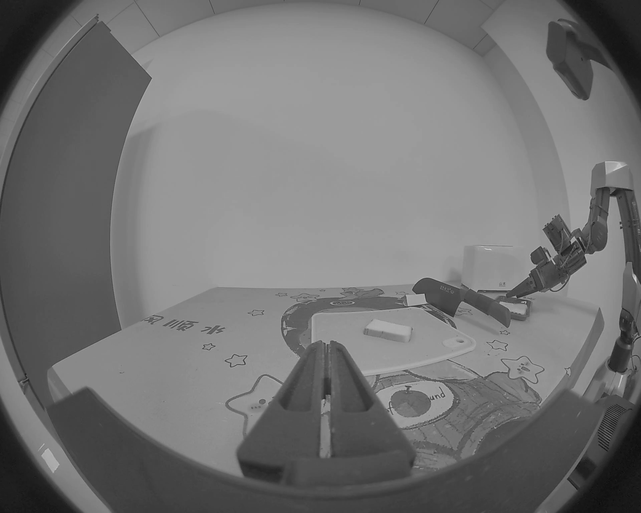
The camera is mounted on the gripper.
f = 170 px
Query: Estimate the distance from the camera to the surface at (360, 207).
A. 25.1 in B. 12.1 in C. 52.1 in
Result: A
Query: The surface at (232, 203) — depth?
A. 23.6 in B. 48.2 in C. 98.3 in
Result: A
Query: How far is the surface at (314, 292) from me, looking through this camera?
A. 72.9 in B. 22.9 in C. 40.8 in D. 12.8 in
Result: B
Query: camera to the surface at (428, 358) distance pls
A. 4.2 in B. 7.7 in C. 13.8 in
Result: B
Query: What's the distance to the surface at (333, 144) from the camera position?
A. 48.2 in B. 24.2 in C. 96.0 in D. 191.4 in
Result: B
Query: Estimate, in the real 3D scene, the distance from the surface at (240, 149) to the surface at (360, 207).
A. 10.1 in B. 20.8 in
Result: B
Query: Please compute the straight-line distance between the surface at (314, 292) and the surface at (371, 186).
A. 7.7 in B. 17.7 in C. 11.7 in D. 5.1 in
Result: B
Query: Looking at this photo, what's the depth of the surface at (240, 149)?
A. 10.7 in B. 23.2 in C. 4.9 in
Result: B
